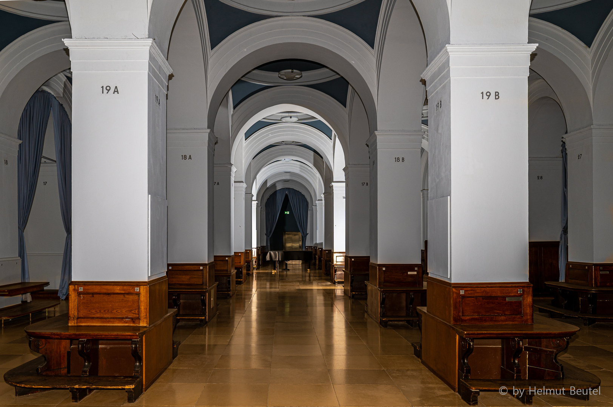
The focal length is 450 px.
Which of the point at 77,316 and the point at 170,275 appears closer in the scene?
the point at 77,316

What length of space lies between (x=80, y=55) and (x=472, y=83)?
12.8ft

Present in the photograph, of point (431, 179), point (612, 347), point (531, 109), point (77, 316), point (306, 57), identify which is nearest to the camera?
point (77, 316)

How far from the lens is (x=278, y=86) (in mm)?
12164

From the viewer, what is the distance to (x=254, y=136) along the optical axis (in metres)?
16.6

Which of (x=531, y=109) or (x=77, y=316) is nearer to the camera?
(x=77, y=316)

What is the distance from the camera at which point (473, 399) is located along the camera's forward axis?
3.96 metres

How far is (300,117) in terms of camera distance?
15.8 m

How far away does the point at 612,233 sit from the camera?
798cm

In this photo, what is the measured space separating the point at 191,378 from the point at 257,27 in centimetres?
633

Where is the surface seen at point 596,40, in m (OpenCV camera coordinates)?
(5.06, -2.84, 7.88)

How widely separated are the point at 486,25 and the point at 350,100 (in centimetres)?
708

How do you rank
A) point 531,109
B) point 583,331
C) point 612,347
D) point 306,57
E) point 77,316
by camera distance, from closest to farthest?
point 77,316, point 612,347, point 583,331, point 306,57, point 531,109

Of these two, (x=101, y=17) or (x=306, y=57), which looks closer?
(x=101, y=17)

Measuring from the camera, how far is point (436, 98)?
16.2 ft

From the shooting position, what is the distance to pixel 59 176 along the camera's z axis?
965 centimetres

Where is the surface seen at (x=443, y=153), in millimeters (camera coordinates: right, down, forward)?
(1438, -524, 4742)

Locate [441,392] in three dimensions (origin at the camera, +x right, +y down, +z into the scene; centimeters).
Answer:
(128, 180, 430)

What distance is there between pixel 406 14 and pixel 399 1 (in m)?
0.28

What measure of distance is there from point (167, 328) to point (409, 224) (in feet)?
15.2

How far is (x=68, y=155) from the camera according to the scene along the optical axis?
389 inches

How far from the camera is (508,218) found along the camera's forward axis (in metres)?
4.50

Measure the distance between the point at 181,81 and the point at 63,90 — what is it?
12.9 feet
